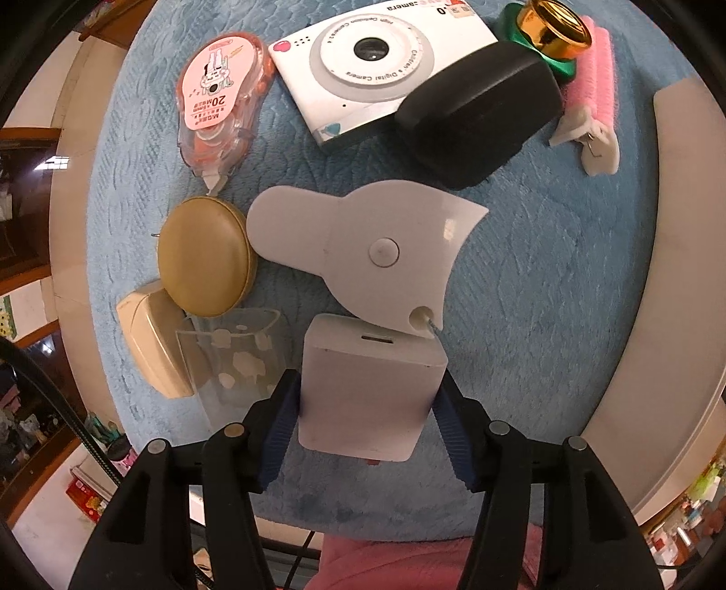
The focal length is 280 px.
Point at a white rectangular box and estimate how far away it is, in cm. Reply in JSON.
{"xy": [370, 386], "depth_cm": 9.8}
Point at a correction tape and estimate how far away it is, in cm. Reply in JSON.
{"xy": [223, 95], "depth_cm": 8.2}
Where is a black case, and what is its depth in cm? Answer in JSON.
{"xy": [480, 113], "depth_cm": 6.4}
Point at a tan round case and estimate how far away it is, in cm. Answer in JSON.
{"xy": [204, 258], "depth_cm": 10.4}
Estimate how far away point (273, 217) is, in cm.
9.6
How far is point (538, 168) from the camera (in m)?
0.095
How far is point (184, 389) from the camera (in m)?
0.120
